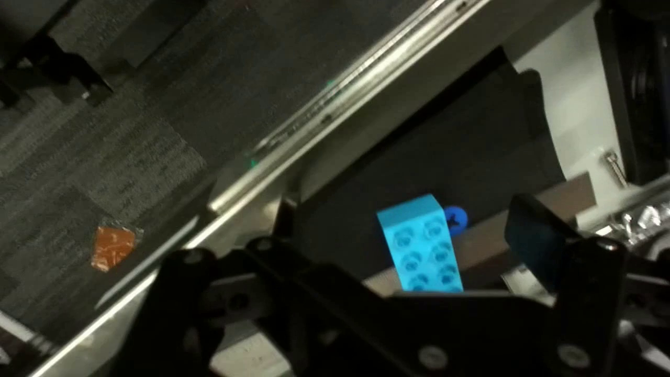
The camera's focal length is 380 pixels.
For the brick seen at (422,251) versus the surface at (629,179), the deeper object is the surface at (629,179).
